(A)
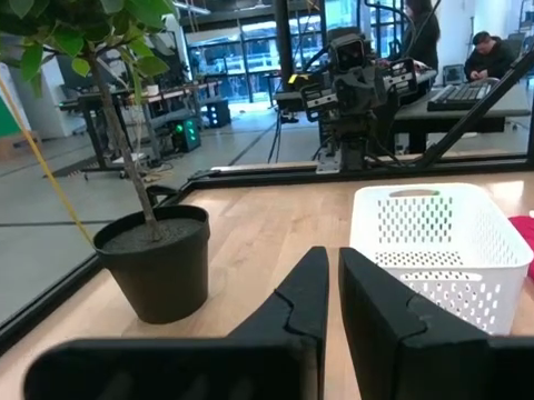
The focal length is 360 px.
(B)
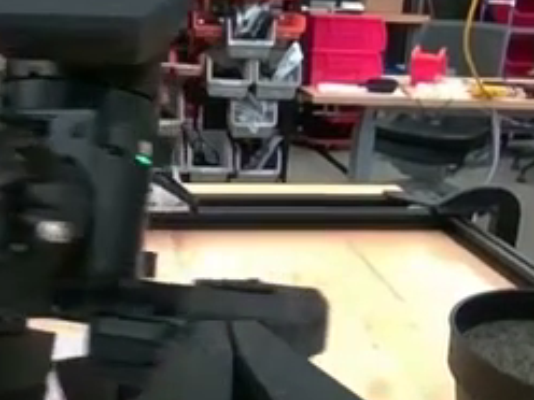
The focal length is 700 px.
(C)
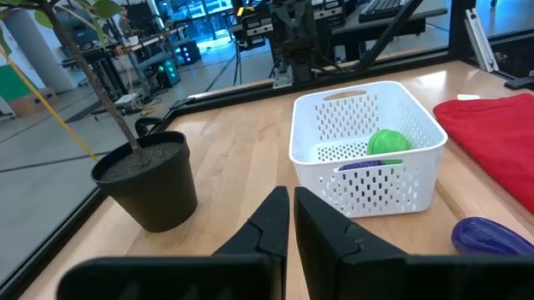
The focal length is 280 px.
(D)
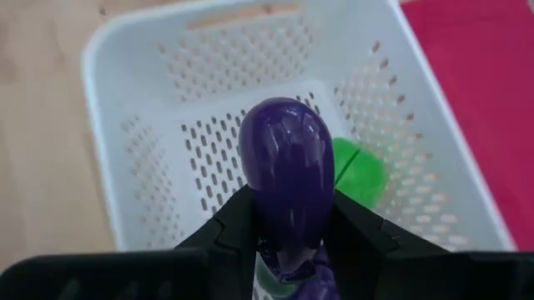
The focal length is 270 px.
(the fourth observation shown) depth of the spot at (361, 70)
About 0.165 m.
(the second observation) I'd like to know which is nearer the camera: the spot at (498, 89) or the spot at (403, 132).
The spot at (498, 89) is in front.
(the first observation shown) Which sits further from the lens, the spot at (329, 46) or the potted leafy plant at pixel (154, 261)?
Probably the spot at (329, 46).
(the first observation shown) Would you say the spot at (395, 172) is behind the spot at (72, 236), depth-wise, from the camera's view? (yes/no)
no
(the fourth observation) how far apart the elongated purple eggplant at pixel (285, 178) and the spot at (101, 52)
Somewhere around 0.099 m.
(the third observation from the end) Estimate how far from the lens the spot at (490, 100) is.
Around 2.425 m.
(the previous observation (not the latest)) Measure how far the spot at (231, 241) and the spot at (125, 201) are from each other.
Just about 0.304 m.
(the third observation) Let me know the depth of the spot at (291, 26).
0.464 m or so.
